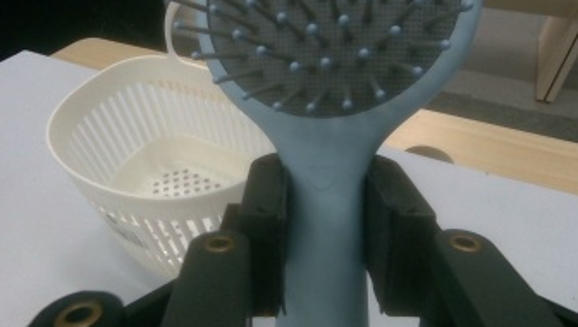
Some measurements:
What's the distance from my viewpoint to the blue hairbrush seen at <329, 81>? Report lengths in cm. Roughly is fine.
8
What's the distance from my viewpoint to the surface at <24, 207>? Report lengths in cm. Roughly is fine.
31
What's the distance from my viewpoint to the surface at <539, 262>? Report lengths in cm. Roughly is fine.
25
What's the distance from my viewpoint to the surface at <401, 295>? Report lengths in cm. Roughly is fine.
8
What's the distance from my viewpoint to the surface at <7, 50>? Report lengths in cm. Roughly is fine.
103
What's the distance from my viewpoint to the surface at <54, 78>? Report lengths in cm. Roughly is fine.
46
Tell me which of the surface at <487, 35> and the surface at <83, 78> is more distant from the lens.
surface at <487, 35>
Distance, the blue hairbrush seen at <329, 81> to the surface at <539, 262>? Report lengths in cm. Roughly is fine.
25
